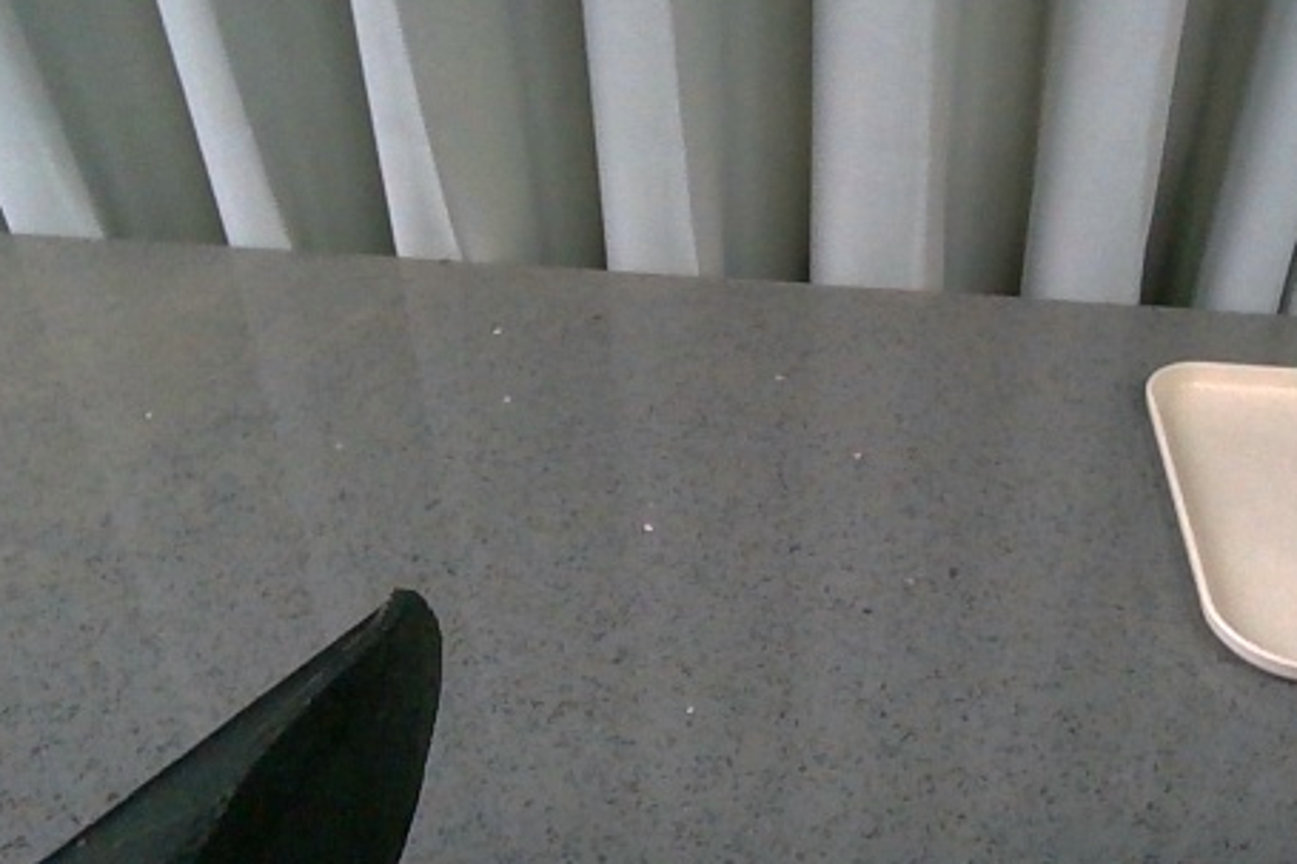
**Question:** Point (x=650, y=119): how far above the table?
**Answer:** Its height is 10.4 cm.

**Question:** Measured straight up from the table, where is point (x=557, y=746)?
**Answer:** It's 0.0 cm up.

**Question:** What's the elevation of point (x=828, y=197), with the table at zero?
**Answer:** Its height is 5.5 cm.

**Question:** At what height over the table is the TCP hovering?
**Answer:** I'd estimate 23.7 cm.

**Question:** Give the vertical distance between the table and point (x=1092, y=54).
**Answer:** It's 14.9 cm up.

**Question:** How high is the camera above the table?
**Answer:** The camera is at 30.8 cm.

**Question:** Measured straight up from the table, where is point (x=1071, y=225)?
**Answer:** It's 4.7 cm up.

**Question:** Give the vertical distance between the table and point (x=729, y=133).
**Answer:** Its height is 8.9 cm.

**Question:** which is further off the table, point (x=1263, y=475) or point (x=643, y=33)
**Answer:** It's point (x=643, y=33).

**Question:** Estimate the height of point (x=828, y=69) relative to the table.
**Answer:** It's 13.4 cm up.

